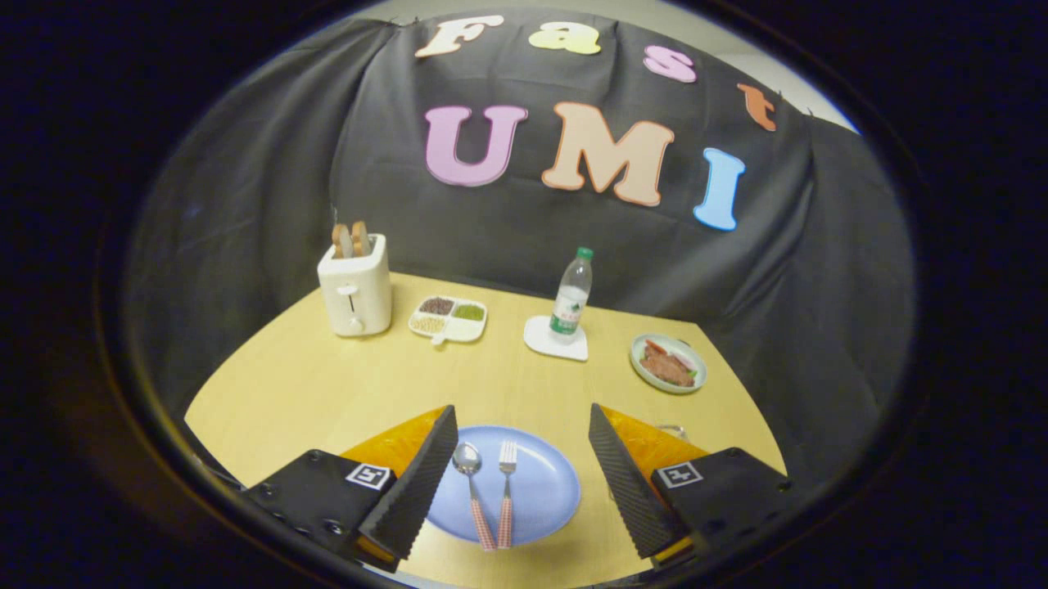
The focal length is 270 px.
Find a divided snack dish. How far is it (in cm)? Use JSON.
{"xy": [449, 320], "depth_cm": 56.3}
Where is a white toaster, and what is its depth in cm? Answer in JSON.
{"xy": [354, 294], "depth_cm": 41.9}
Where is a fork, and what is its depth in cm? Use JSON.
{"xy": [506, 491], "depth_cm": 24.7}
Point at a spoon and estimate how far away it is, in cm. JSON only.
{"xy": [471, 483], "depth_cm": 24.8}
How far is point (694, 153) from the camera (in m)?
0.564
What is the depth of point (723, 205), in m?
0.625
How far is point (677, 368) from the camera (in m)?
0.505
